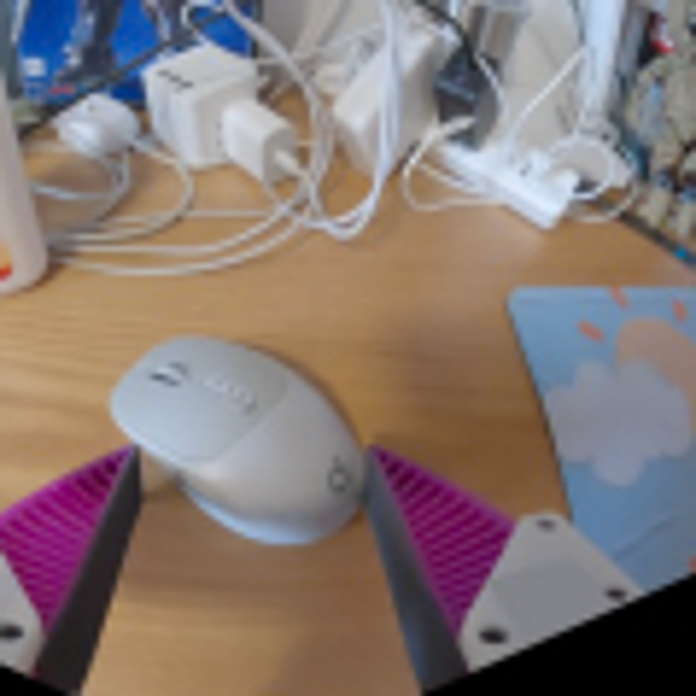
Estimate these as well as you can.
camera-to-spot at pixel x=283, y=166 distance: 0.305 m
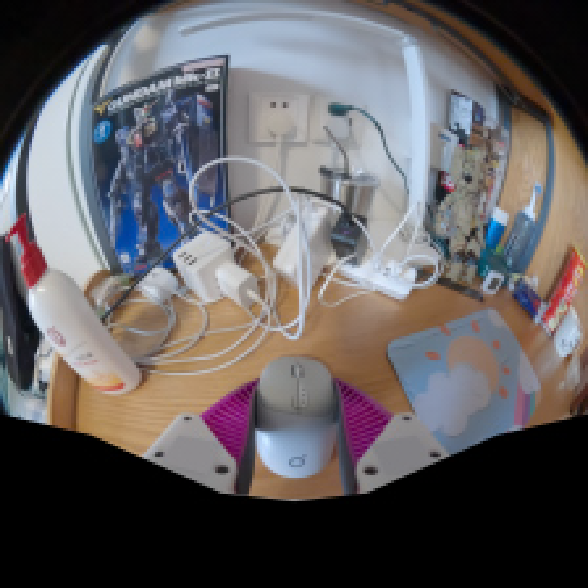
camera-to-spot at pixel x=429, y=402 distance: 0.207 m
